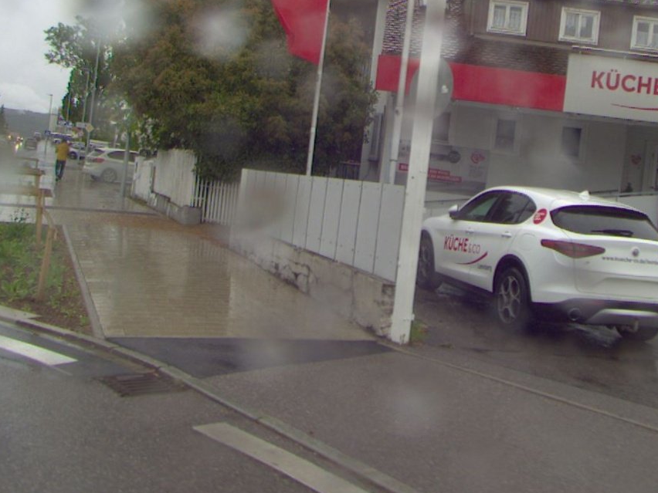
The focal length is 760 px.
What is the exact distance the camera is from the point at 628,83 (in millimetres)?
13053

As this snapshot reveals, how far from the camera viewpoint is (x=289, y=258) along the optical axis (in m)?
10.1

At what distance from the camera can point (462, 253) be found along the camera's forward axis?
33.2 ft

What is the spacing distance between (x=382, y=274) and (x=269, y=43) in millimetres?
9378

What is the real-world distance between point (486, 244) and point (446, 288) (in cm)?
250

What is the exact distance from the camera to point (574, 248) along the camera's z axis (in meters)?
8.01

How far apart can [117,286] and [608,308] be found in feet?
17.7

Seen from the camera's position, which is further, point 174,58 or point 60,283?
point 174,58

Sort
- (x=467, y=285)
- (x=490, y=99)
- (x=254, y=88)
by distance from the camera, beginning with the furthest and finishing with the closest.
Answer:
(x=254, y=88) → (x=490, y=99) → (x=467, y=285)

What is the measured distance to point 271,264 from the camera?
1085 cm

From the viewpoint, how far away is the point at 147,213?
64.5 ft

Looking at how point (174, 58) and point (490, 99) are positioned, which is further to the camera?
point (174, 58)

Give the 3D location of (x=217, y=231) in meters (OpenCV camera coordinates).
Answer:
(-2.24, -0.31, 15.53)

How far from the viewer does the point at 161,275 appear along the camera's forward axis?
987cm

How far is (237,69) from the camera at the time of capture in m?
15.4

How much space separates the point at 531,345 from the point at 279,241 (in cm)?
407

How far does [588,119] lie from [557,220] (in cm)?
627

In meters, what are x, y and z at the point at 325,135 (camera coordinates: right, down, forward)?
(-0.07, -2.32, 16.41)

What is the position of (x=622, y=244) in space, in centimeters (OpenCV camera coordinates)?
(311, -2, 799)

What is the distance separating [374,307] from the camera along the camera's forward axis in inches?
300

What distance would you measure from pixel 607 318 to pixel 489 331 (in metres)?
1.38

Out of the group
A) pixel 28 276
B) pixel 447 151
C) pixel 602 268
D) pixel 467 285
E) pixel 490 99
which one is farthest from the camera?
pixel 447 151
